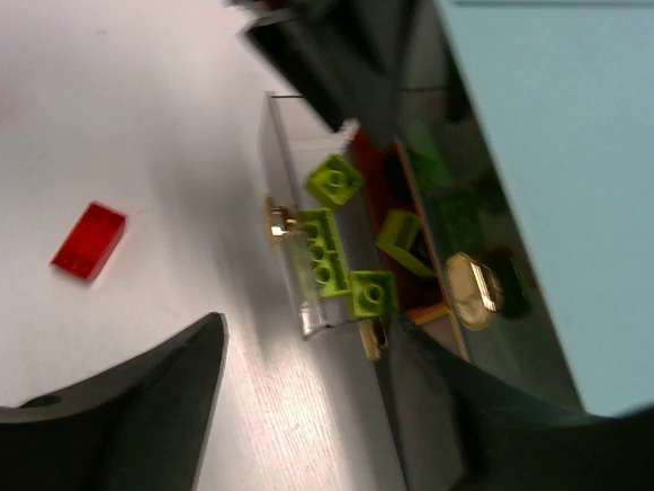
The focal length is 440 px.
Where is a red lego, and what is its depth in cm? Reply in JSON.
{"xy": [96, 234], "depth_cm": 36.3}
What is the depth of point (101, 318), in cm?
36.3
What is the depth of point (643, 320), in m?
0.20
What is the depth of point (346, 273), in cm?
31.2
